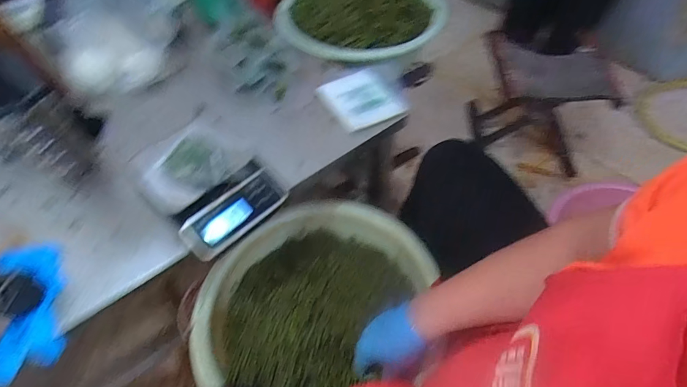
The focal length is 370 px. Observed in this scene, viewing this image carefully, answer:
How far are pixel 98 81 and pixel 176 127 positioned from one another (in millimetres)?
200

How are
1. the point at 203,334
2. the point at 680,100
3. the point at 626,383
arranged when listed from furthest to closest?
the point at 680,100 > the point at 203,334 > the point at 626,383

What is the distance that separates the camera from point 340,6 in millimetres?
743

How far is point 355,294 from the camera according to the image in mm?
618

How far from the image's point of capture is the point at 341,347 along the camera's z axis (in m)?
0.557

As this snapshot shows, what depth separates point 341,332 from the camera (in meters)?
0.567

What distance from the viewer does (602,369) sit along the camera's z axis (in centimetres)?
20.6

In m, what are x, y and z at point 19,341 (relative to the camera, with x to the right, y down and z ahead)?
(-0.382, 0.175, 0.437)

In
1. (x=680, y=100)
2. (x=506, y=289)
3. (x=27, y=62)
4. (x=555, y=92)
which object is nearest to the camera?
(x=506, y=289)

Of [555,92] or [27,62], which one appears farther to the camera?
[555,92]

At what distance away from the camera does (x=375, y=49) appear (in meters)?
0.759

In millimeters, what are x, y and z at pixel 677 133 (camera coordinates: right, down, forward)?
(1085, -194, 1204)

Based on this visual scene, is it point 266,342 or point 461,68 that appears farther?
point 461,68

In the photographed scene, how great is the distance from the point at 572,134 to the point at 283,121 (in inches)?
40.07

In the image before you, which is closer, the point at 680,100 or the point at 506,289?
the point at 506,289

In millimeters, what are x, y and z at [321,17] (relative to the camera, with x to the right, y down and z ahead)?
(-48, -382, 803)

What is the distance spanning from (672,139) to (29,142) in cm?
166.3

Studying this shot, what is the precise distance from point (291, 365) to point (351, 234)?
0.249 metres

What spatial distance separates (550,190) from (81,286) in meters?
1.126

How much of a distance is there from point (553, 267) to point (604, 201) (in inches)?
28.18

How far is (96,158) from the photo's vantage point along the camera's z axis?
61.4cm

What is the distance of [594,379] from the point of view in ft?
0.677

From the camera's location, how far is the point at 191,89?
69.8cm
